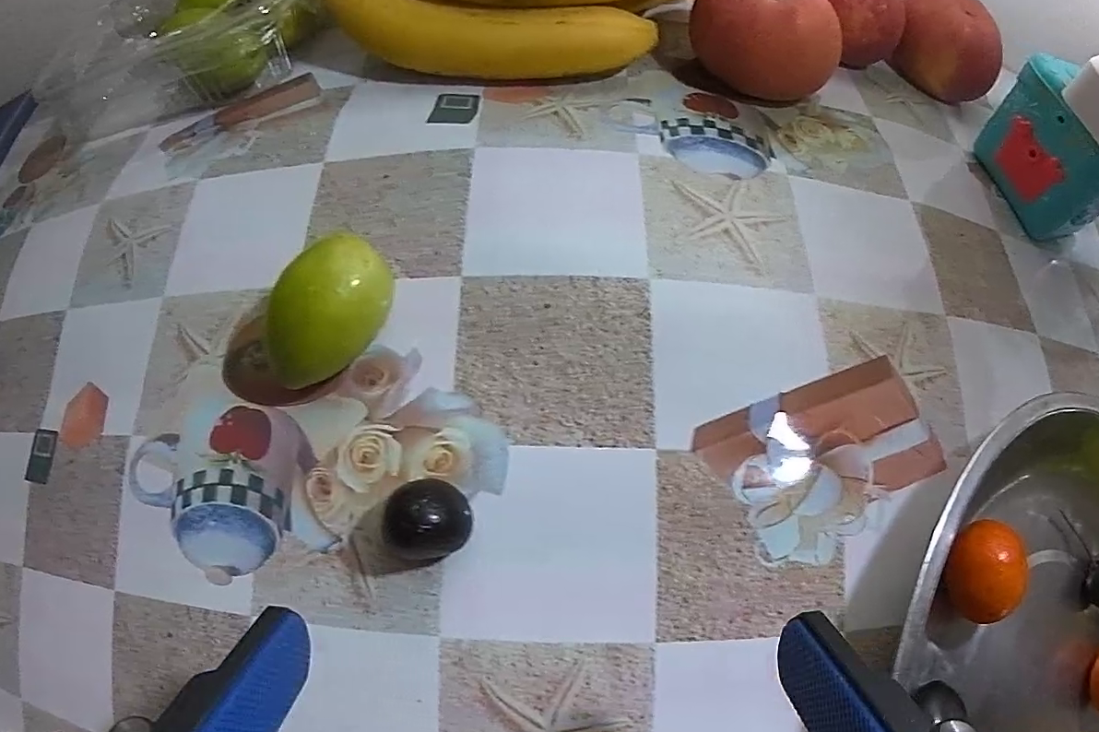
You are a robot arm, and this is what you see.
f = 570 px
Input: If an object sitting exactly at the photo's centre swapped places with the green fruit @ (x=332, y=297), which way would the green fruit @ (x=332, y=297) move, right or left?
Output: Right.
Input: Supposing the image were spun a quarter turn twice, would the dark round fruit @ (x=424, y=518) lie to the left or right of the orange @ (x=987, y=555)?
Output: Right.
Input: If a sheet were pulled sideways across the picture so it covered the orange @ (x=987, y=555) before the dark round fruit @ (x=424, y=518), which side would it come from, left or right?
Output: Right.
